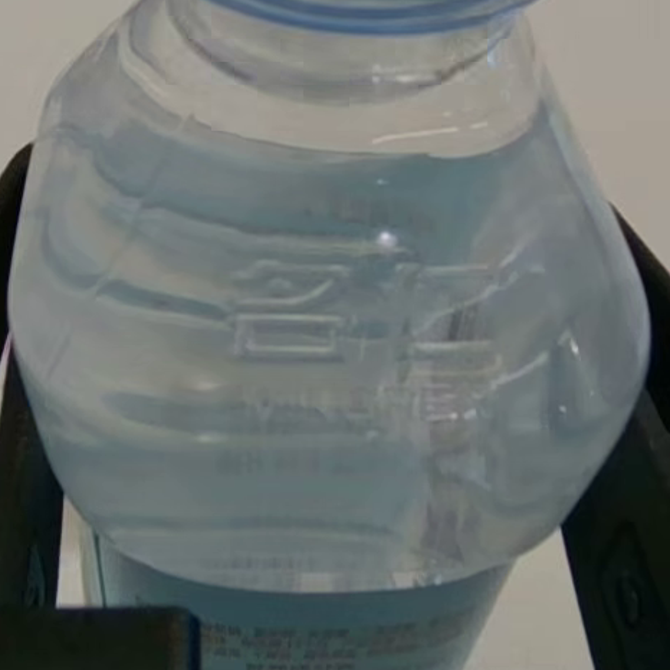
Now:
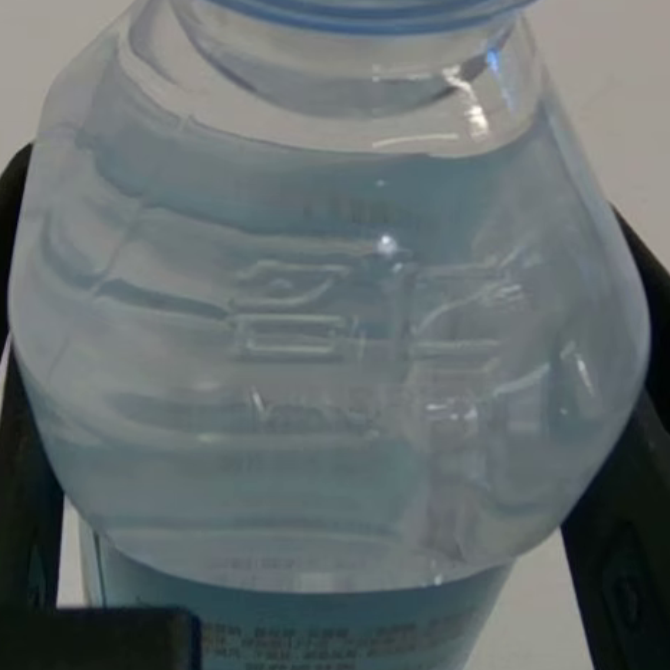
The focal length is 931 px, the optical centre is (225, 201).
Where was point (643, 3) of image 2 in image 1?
[607, 51]
